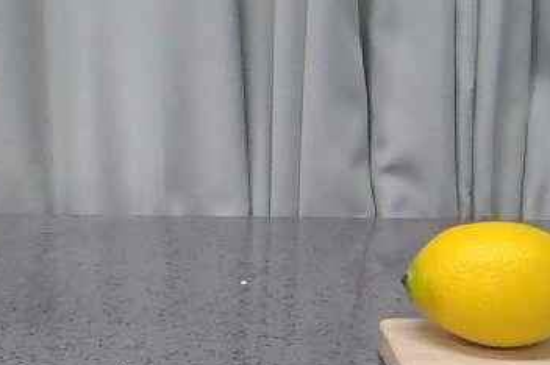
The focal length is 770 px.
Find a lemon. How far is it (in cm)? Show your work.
Location: (500, 284)
Edge pixels: (496, 222), (496, 345)
Apparent size = 345 - 222 = 123 px
Actual size: about 6.3 cm
Depth = focal length * actual size / apparent size = 770 * 6.3 / 123 = 39.4 cm
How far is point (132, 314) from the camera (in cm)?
49.1
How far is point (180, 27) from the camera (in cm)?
69.9
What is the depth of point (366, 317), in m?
0.497
